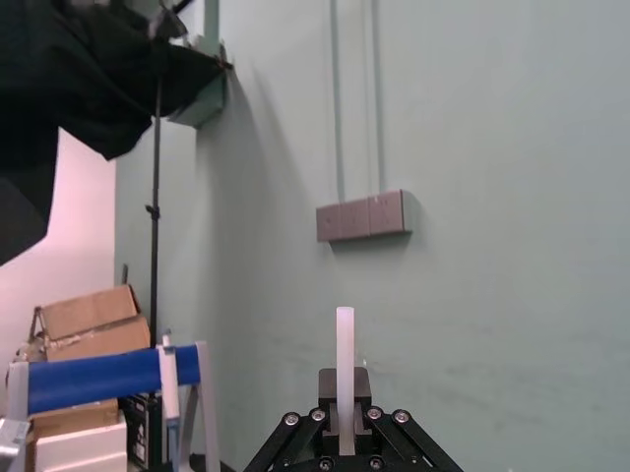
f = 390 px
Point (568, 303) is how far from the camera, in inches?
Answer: 23.5
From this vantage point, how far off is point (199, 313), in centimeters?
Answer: 152.8
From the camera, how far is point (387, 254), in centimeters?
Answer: 85.6
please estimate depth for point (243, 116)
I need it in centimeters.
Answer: 132.7
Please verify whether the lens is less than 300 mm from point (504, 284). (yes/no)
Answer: no
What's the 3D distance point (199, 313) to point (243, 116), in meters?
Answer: 0.771
